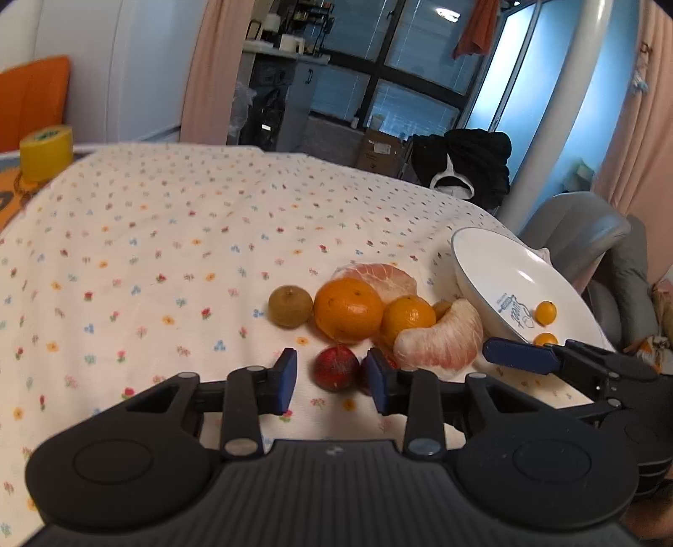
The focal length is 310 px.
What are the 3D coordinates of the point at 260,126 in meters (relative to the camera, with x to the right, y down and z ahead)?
(-0.412, -0.869, 1.574)

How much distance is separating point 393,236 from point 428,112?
256.3 cm

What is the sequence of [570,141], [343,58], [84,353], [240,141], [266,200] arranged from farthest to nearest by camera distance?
[343,58] > [240,141] > [570,141] > [266,200] > [84,353]

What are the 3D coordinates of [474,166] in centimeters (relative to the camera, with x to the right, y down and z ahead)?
(53.9, -44.0, 105.8)

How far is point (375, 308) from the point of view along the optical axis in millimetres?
188

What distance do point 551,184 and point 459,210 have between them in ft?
3.14

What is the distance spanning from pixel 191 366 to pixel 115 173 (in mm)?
272

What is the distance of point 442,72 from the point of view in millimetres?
2077

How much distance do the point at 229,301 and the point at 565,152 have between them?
1.38 m

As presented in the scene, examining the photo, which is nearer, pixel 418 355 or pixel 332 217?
pixel 418 355

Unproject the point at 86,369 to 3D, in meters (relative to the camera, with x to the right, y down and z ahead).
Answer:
(-0.135, 0.048, 0.125)

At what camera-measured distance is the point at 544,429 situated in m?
0.06

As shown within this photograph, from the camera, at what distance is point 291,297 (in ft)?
0.62

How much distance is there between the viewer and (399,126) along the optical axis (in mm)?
2462

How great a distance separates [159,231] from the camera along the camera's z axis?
0.741ft

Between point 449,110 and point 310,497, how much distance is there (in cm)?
285.8

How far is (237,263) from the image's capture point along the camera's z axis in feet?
0.74

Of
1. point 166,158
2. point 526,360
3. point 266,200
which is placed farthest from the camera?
point 166,158

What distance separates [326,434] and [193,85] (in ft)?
3.71

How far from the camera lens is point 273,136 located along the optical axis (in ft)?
6.03

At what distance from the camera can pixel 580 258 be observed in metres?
0.78

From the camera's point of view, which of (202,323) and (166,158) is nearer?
(202,323)

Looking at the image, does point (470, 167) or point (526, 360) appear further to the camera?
point (470, 167)
